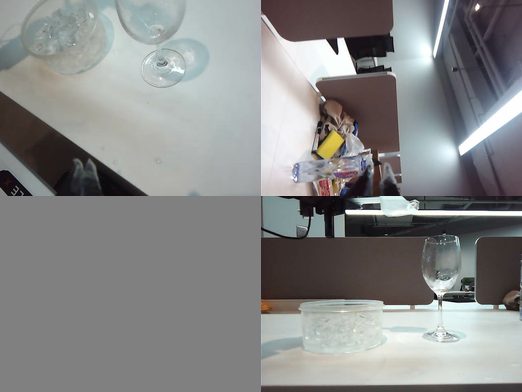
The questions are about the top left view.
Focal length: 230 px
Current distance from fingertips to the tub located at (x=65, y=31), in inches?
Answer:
15.2 in.
